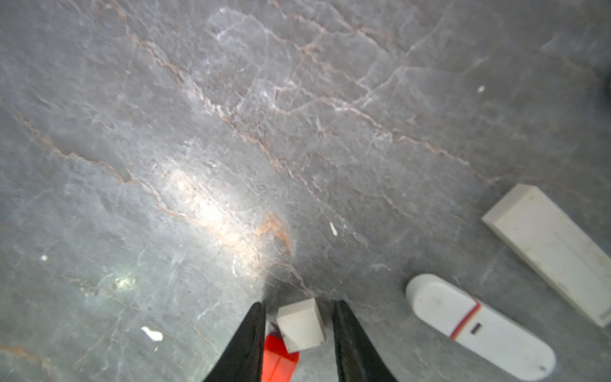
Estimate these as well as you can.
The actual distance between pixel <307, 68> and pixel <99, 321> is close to 15 centimetres.
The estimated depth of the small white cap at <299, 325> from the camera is 9 centimetres.
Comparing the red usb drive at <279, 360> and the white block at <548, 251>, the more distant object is the red usb drive.
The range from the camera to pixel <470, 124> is 8 centimetres.
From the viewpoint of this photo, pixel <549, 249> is 8 centimetres away.
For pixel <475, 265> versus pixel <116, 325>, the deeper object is pixel <116, 325>.
